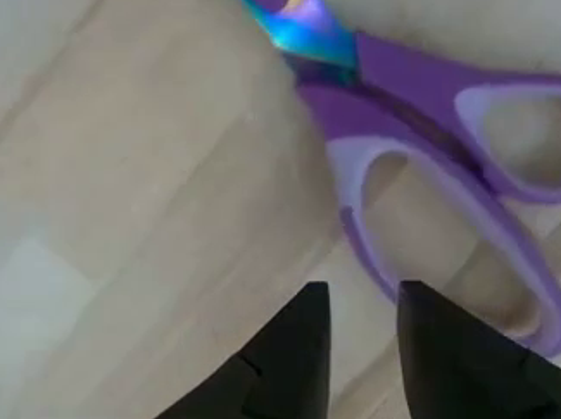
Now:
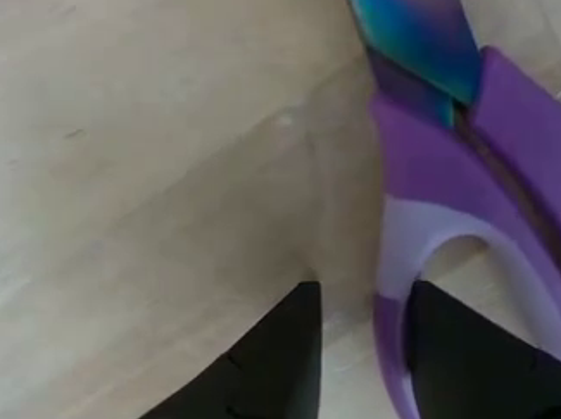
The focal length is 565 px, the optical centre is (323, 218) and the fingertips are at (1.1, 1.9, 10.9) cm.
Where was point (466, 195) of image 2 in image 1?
[372, 126]
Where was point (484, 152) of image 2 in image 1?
[377, 96]
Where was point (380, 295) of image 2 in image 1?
[343, 208]
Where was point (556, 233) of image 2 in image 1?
[443, 134]
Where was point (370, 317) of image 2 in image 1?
[343, 232]
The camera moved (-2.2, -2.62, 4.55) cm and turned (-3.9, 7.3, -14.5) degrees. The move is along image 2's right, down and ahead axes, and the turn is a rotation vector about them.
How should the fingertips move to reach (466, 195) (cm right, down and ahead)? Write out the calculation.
Match in image 1: (372, 126)
Lens distortion: small
Without the rotation = (372, 126) rotated by (3.9, -7.3, 14.5) degrees = (327, 93)
Shift in x = 327 - 466 = -139 px
Pixels from centre = 327 - 323 = 4 px
Depth = (focal length * move right - pixels from centre * move ahead) / shift = (565 * (-2.2) - 4 * 4.55) / (-139) = (-1243 - 18.2) / (-139) = -1261.2 / (-139) = 9.1 cm
Right of the camera = (x - centre x) * depth / focal length = (466 - 323) * 9.1 / 565 = 2.3 cm
Down from the camera = (y - centre y) * depth / focal length = (195 - 218) * 9.1 / 565 = -0.4 cm
Offset = (right, down, depth) - fingertips = (2.3, -0.4, 9.1) - (1.1, 1.9, 10.9) = (1.2, -2.3, -1.8) cm
Between the fingers? no
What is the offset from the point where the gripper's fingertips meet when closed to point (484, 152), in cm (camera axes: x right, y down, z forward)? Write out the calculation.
Match in image 1: (377, 96)
Lens distortion: small
Without the rotation = (377, 96) rotated by (3.9, -7.3, 14.5) degrees = (340, 65)
Shift in x = 340 - 484 = -144 px
Pixels from centre = 340 - 323 = 17 px
Depth = (focal length * move right - pixels from centre * move ahead) / shift = (565 * (-2.2) - 17 * 4.55) / (-144) = (-1243 - 77.35) / (-144) = -1320.35 / (-144) = 9.2 cm
Right of the camera = (x - centre x) * depth / focal length = (484 - 323) * 9.2 / 565 = 2.6 cm
Down from the camera = (y - centre y) * depth / focal length = (152 - 218) * 9.2 / 565 = -1.1 cm
Offset = (right, down, depth) - fingertips = (2.6, -1.1, 9.2) - (1.1, 1.9, 10.9) = (1.5, -3.0, -1.7) cm
Between the fingers? no
